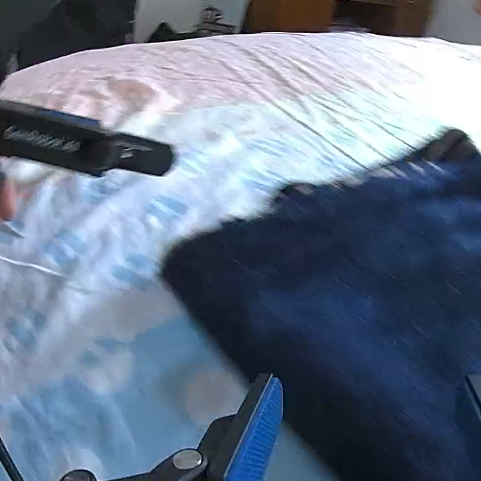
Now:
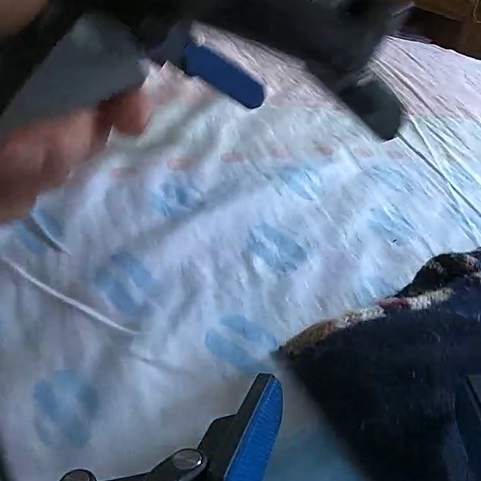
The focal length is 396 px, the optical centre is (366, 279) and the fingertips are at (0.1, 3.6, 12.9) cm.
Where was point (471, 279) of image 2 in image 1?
[295, 194]
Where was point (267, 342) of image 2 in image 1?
[153, 267]
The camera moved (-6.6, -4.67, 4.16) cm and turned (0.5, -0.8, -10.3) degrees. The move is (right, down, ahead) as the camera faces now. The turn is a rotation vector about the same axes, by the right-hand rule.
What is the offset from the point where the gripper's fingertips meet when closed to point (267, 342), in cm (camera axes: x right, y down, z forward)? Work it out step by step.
Match in image 1: (153, 267)
Lens distortion: too large to triangulate
Depth by eye ~ 13.7 cm
Right of the camera = (x - centre x) * depth / focal length = (267 - 366) * 13.7 / 396 = -3.4 cm
Down from the camera = (y - centre y) * depth / focal length = (342 - 279) * 13.7 / 396 = 2.2 cm
Offset = (right, down, depth) - fingertips = (-3.4, 2.2, 13.7) - (0.1, 3.6, 12.9) = (-3.5, -1.4, 0.8) cm
Between the fingers? maybe
